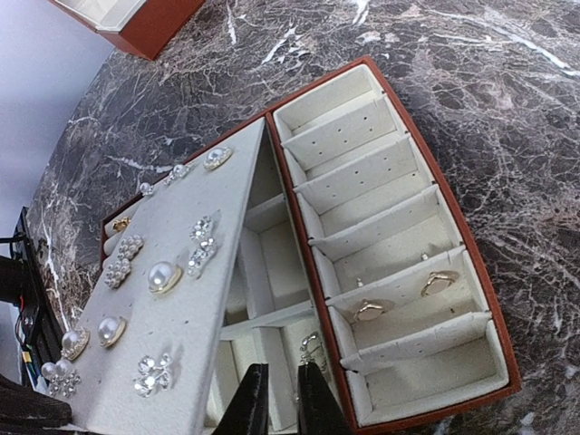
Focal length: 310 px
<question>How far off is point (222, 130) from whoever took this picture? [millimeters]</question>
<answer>204 mm</answer>
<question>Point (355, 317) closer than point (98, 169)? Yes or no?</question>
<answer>yes</answer>
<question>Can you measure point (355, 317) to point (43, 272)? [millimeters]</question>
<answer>388 mm</answer>
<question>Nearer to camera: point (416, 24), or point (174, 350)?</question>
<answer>point (174, 350)</answer>
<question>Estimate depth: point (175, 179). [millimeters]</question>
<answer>164 mm</answer>
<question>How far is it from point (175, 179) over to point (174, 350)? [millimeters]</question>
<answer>118 mm</answer>
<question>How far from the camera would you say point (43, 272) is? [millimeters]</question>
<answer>312 mm</answer>
